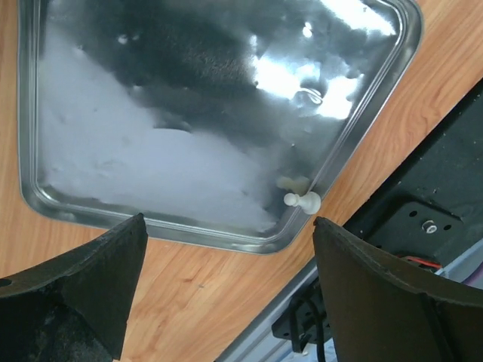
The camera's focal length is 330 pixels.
### Side offset from my fingertips to the shiny silver metal tray near (x=201, y=103) (centimetres)? Just the number. Positive means left.
1.6

### if the hand moves 9 centimetres straight ahead, does it still fall short of the shiny silver metal tray near (x=201, y=103)
no

